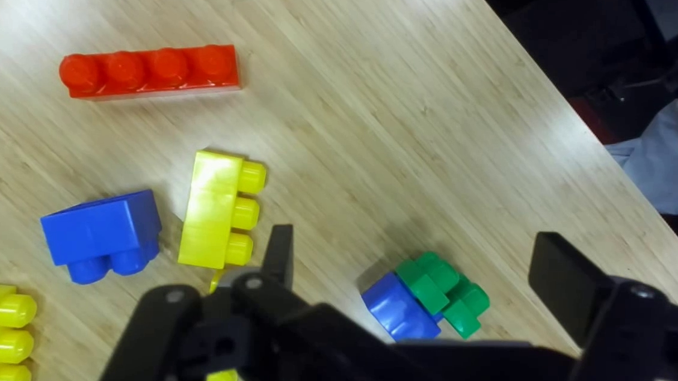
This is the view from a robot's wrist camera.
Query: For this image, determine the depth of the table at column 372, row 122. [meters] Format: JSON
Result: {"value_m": 0.394}
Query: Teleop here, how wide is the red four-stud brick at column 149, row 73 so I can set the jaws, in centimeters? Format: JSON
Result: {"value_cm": 3.4}
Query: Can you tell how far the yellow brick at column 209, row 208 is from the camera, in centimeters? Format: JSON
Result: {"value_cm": 36.2}
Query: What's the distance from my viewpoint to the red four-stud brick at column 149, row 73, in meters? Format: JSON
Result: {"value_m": 0.339}
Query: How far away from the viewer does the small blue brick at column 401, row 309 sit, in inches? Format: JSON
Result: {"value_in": 14.2}
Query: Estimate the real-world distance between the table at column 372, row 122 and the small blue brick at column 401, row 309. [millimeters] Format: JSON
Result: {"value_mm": 164}
